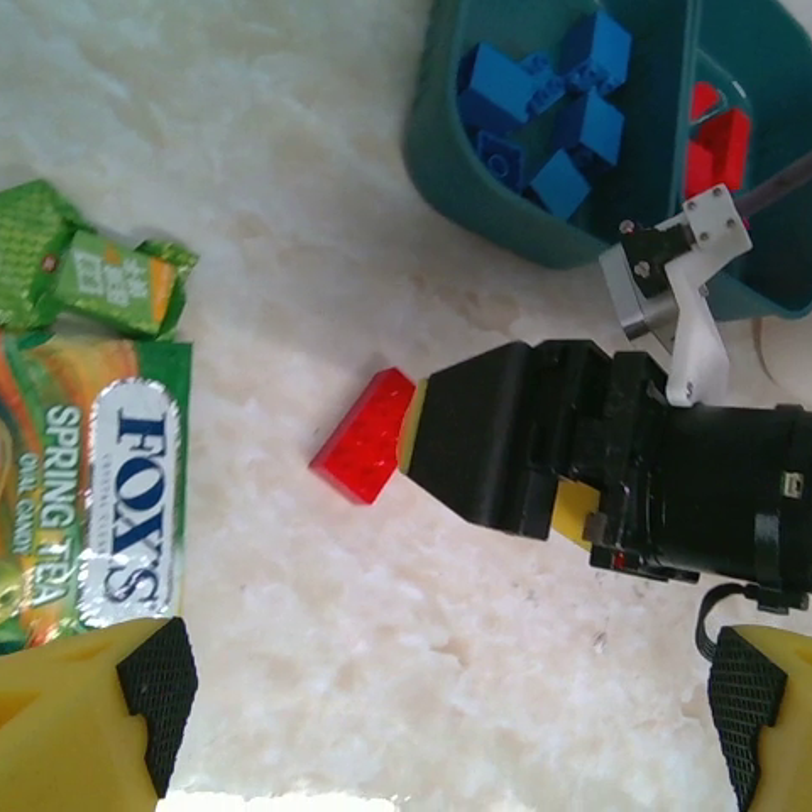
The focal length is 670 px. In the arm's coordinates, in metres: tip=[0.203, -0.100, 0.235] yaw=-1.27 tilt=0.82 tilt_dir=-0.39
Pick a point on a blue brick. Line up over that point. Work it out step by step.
Blue brick: pixel (494, 83)
Spot straight below the gripper: (157, 559)
Gap right in the image: about 0.155 m
Gap up in the image: about 0.254 m
Image right, in the arm's axes = (cos(yaw), sin(yaw)) = (cos(-1.27), sin(-1.27)) = (0.296, -0.955)
Image up, in the arm's axes = (-sin(yaw), cos(yaw)) = (0.955, 0.296)
Move = gap right * image right + gap up * image up = 0.155 * (0.296, -0.955) + 0.254 * (0.955, 0.296) = (0.288, -0.073) m
New position = tip + move = (0.203, -0.100) + (0.288, -0.073) = (0.491, -0.173) m
Distance to move = sqrt(0.288^2 + (-0.073)^2) = 0.297 m
Lined up before moving (within 0.02 m)? 0.297 >= 0.02, so no
